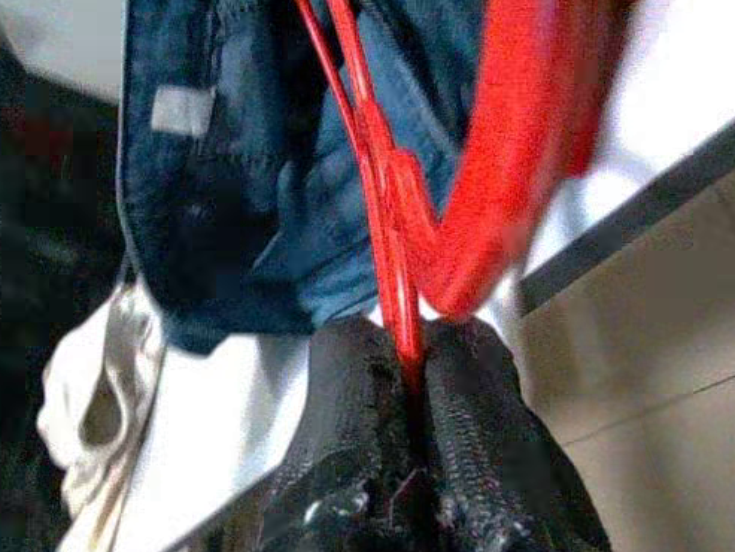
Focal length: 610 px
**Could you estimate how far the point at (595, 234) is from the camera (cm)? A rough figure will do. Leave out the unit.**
19

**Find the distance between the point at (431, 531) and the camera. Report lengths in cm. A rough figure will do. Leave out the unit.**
6

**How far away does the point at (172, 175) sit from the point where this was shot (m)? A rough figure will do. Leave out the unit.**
0.29

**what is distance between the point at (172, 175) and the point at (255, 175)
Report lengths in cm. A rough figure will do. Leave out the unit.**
4

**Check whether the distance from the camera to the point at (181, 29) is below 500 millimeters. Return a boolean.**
true

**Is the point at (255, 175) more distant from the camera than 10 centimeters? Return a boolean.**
true

